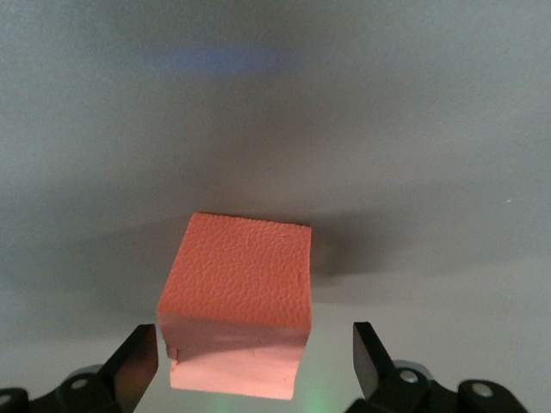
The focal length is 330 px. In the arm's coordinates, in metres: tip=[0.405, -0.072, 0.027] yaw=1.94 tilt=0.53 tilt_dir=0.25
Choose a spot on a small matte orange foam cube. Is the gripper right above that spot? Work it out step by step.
Small matte orange foam cube: at (234, 310)
Going straight down, the gripper lands at: (255, 329)
Gap right in the image ≈ -0.005 m
Gap up in the image ≈ 0.037 m
Image right, in the arm's axes = (cos(yaw), sin(yaw)) = (cos(1.94), sin(1.94)) = (-0.361, 0.933)
Image up, in the arm's axes = (-sin(yaw), cos(yaw)) = (-0.933, -0.361)
Move = gap right × image right + gap up × image up = -0.005 × (-0.361, 0.933) + 0.037 × (-0.933, -0.361) = (-0.033, -0.018) m
Target = tip + move = (0.405, -0.072) + (-0.033, -0.018) = (0.372, -0.090) m
Distance to move = √((-0.033)² + (-0.018)²) = 0.038 m
Lined up (within 0.02 m)? 0.038 ≥ 0.02, so no
